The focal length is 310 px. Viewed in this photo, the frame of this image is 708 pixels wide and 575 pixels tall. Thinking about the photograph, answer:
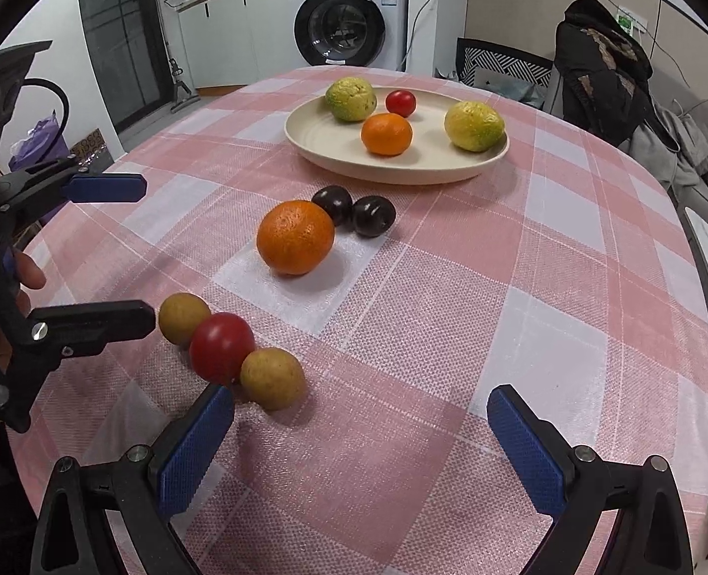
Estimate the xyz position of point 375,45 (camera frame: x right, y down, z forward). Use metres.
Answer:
(0.094, -1.161, 1.128)

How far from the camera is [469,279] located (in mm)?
170

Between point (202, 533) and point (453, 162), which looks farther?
point (453, 162)

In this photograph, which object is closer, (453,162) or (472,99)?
(453,162)

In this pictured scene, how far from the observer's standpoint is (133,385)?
0.135 meters

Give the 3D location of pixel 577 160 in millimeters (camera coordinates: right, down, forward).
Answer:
(266, -158, 273)

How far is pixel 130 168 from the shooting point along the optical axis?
295mm

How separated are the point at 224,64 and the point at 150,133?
792 mm

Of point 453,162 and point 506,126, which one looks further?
point 506,126

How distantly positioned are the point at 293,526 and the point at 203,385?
81mm

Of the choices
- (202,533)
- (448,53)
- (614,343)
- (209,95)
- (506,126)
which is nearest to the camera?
(202,533)

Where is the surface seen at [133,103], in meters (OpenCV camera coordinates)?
(-1.856, -1.584, 1.730)

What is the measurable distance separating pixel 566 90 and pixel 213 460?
127.0 centimetres

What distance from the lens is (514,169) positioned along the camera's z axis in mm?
246

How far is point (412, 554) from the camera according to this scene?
87 mm

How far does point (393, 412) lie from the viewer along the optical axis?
5.01 inches

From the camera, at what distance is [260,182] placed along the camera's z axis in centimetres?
23.8

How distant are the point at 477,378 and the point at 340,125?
27.3 centimetres

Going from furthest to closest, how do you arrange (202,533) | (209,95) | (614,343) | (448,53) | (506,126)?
(209,95) > (448,53) > (506,126) > (614,343) > (202,533)

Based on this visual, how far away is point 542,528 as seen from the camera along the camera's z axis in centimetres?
8.5

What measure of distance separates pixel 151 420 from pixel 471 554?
166 mm

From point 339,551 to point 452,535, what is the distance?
4.7 centimetres

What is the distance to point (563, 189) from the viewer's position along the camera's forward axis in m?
0.231
